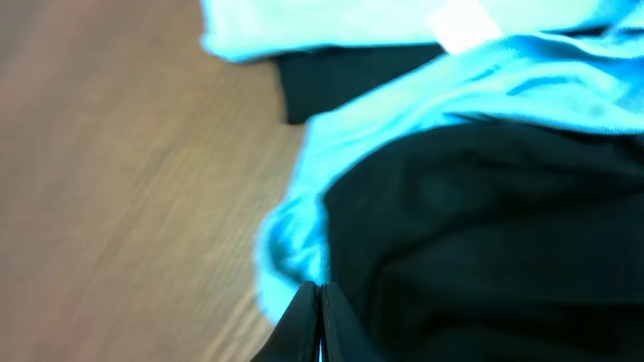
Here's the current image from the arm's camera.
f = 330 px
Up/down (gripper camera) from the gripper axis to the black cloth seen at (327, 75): Up.
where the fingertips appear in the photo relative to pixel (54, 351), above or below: Above.
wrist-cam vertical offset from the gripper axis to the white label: Up 7 centimeters.
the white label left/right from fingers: Right 9 centimeters.
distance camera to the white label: 19 centimeters.
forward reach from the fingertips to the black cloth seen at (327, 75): 15 centimeters.
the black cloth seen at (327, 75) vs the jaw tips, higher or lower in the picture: Higher.
